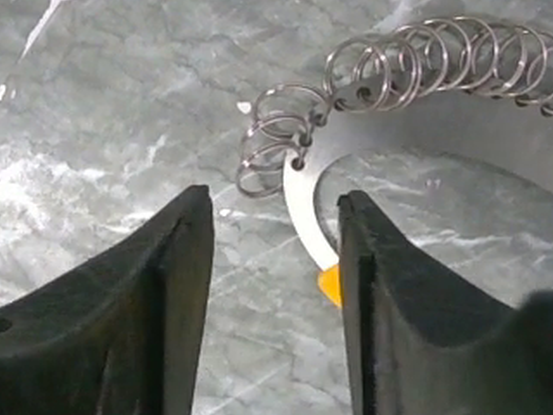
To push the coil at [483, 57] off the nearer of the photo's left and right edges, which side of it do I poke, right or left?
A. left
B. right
A
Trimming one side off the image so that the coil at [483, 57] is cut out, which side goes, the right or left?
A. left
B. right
B
